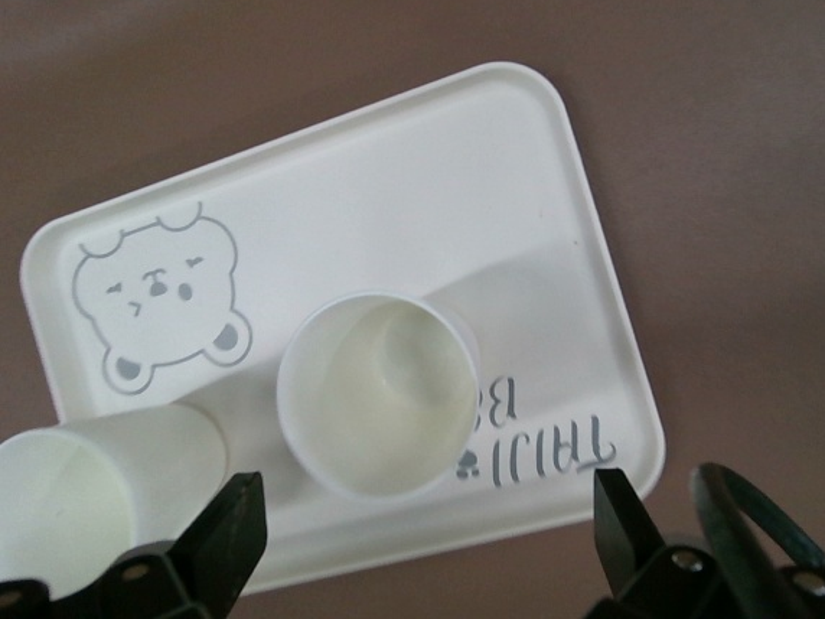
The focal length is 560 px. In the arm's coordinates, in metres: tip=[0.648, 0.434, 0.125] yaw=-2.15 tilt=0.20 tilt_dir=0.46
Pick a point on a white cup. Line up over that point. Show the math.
White cup: at (380, 365)
Spot straight below the gripper: (483, 390)
Offset right in the image ≈ -0.053 m
Offset up in the image ≈ 0.012 m
Image right, in the arm's axes = (cos(yaw), sin(yaw)) = (cos(-2.15), sin(-2.15)) = (-0.547, -0.837)
Image up, in the arm's axes = (-sin(yaw), cos(yaw)) = (0.837, -0.547)
Move = offset right × image right + offset up × image up = -0.053 × (-0.547, -0.837) + 0.012 × (0.837, -0.547) = (0.039, 0.038) m
New position = tip + move = (0.648, 0.434) + (0.039, 0.038) = (0.687, 0.472) m
Distance to move = √(0.039² + 0.038²) = 0.054 m
Lined up before moving (within 0.02 m)? 0.054 ≥ 0.02, so no
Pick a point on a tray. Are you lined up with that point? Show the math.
Tray: at (168, 293)
Spot straight below the gripper: (483, 390)
Offset right in the image ≈ -0.173 m
Offset up in the image ≈ 0.051 m
Image right, in the arm's axes = (cos(yaw), sin(yaw)) = (cos(-2.15), sin(-2.15)) = (-0.547, -0.837)
Image up, in the arm's axes = (-sin(yaw), cos(yaw)) = (0.837, -0.547)
Move = offset right × image right + offset up × image up = -0.173 × (-0.547, -0.837) + 0.051 × (0.837, -0.547) = (0.137, 0.117) m
New position = tip + move = (0.648, 0.434) + (0.137, 0.117) = (0.785, 0.551) m
Distance to move = √(0.137² + 0.117²) = 0.180 m
Lined up (within 0.02 m)? 0.180 ≥ 0.02, so no
